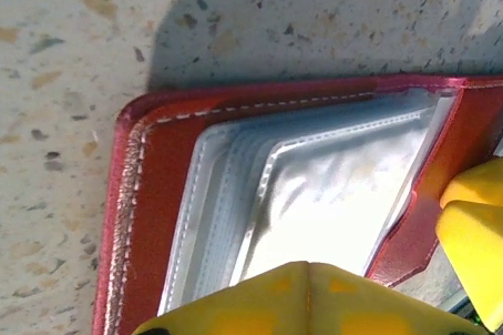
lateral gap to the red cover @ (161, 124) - Left: 23 mm
